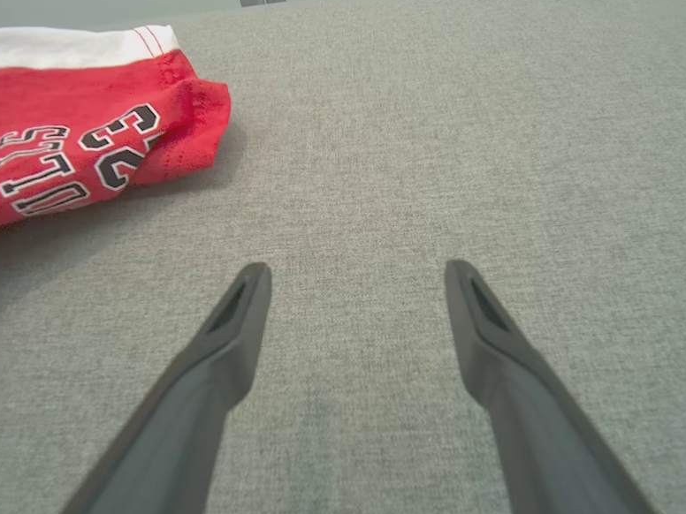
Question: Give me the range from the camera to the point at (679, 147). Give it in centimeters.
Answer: Approximately 19.3 centimeters.

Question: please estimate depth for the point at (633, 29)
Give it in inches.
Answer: Approximately 10.6 inches.

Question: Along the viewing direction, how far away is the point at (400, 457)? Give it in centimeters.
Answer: Approximately 12.7 centimeters.

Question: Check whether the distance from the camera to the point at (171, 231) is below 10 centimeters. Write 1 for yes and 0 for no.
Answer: 0

